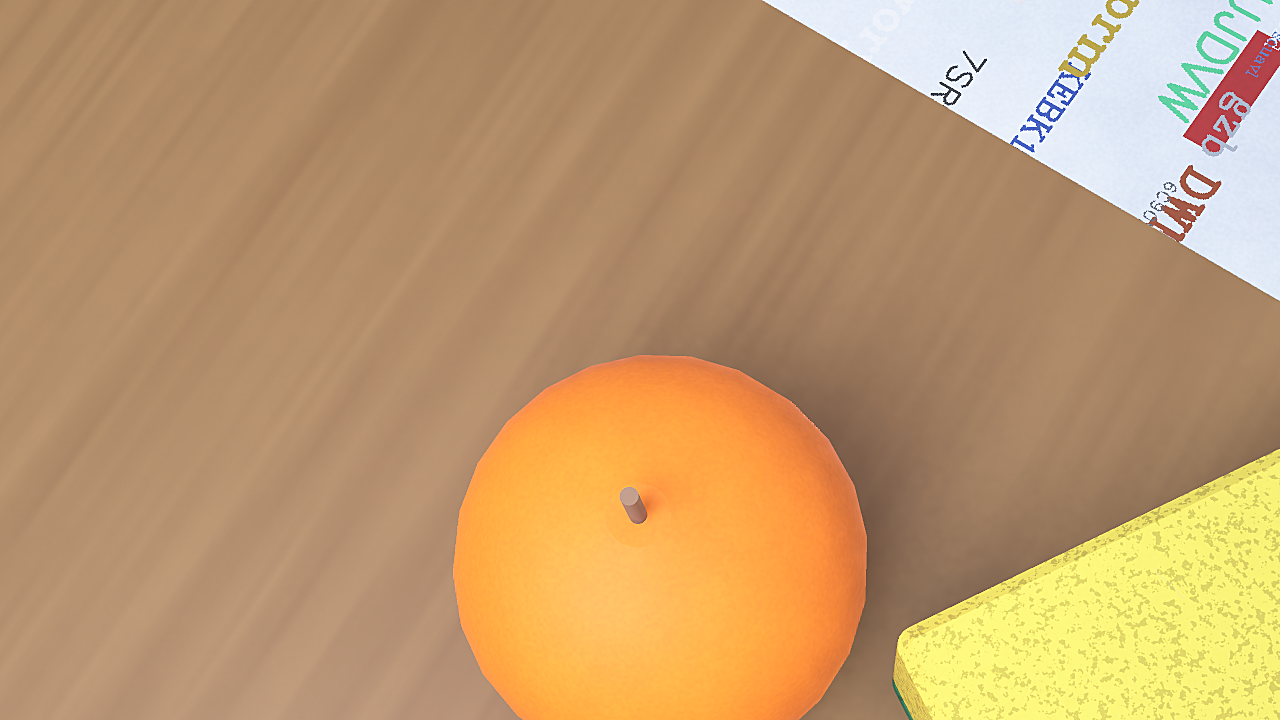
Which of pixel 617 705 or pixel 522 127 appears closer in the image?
pixel 617 705

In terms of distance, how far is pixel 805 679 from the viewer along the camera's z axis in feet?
0.795

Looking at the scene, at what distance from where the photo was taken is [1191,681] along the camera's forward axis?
238 millimetres

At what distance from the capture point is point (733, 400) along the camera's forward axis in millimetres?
246

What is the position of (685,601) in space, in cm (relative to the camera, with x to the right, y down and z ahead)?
(0.6, 3.2, 23.2)

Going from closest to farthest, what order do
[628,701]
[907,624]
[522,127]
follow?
[628,701], [907,624], [522,127]

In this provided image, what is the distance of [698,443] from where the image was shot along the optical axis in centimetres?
23.9

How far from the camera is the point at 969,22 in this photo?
12.46 inches

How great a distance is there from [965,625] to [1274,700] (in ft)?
0.139

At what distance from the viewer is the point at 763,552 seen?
235 mm

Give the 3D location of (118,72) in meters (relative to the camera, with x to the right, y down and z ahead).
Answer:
(-0.101, -0.055, 0.335)

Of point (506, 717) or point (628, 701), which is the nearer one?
point (628, 701)

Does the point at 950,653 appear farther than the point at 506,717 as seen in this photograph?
No

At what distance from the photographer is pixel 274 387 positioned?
309mm

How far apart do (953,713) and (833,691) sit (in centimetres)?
4.2

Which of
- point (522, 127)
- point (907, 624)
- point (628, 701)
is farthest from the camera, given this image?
point (522, 127)

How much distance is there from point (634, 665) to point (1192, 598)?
79mm

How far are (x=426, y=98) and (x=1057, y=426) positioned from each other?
13.0 cm

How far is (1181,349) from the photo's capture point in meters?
0.292

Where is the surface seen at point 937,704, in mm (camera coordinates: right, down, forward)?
(41, 48, 242)

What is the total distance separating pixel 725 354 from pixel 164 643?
0.355 ft

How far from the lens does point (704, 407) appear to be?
0.798ft

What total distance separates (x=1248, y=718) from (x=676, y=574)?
8.0 cm
